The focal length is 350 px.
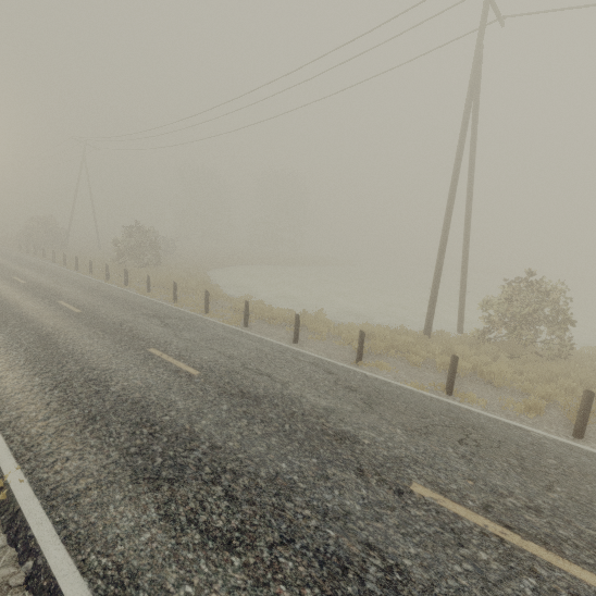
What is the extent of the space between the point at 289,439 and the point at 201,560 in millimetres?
2363

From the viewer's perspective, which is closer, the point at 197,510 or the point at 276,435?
the point at 197,510

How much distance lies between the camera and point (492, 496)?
4.76 meters

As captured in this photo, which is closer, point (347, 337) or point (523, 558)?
point (523, 558)

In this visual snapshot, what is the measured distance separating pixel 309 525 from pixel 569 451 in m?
5.22

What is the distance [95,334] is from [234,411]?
6.26m

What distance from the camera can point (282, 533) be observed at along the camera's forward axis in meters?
3.93

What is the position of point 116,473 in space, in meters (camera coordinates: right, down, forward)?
(-2.49, 2.42, 4.73)

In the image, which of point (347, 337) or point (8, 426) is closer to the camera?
point (8, 426)

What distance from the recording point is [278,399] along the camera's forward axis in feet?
23.4

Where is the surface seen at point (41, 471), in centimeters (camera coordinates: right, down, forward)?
(-352, 239, 472)

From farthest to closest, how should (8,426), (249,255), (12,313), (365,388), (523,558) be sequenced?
(249,255) → (12,313) → (365,388) → (8,426) → (523,558)

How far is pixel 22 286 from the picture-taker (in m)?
16.4

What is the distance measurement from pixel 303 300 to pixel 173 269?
11.4 meters

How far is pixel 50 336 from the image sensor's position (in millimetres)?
9895

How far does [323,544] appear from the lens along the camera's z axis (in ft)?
12.5

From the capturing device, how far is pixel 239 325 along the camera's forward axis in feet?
44.2

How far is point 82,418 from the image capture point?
599 cm

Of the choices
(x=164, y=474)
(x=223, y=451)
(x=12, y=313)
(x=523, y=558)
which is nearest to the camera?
(x=523, y=558)

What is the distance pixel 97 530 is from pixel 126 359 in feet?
17.3

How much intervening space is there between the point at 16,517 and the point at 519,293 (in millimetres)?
13959

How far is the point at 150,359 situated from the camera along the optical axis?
8.73 metres
